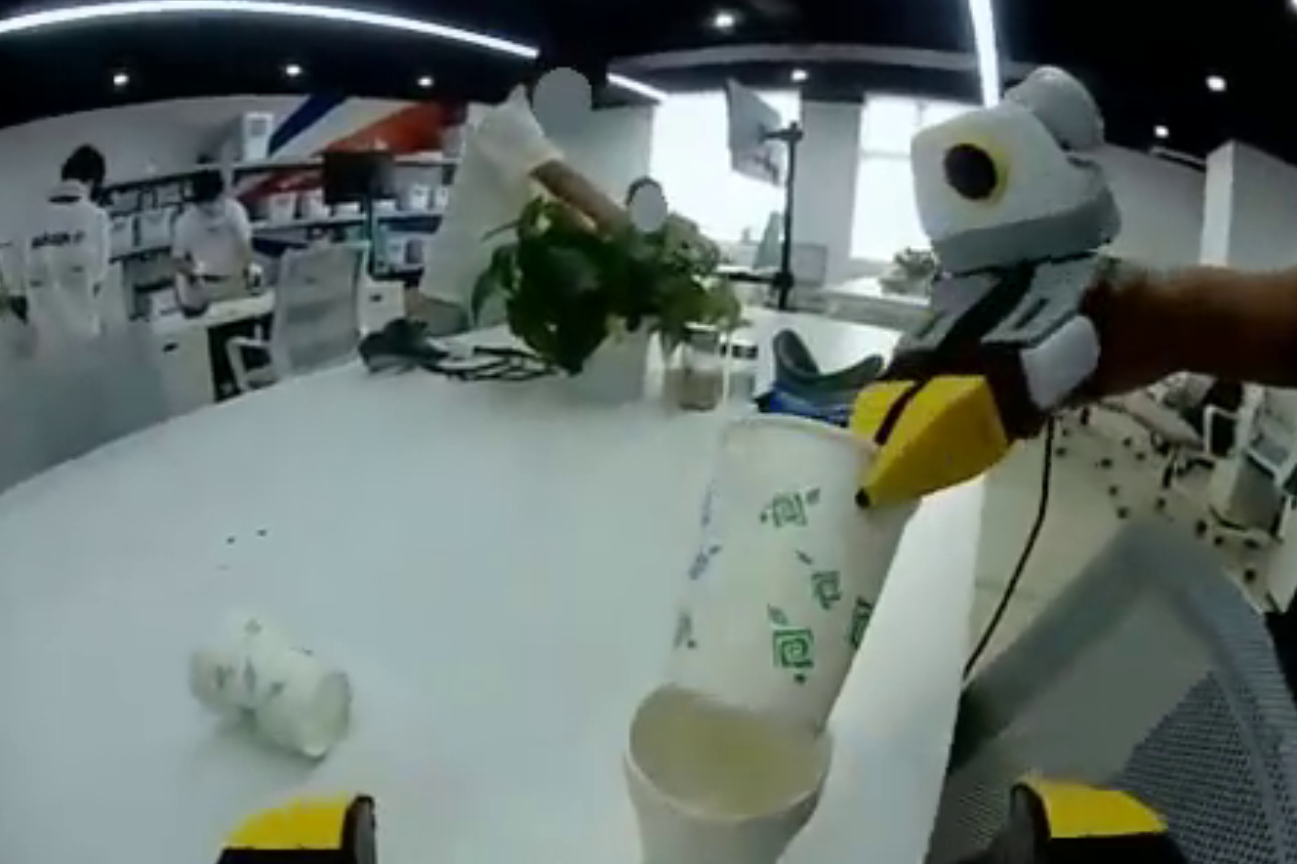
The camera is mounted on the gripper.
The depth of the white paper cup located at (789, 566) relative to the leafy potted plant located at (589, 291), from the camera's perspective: closer.
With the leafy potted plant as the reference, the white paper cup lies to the right in the picture.
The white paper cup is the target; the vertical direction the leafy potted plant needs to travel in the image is down.
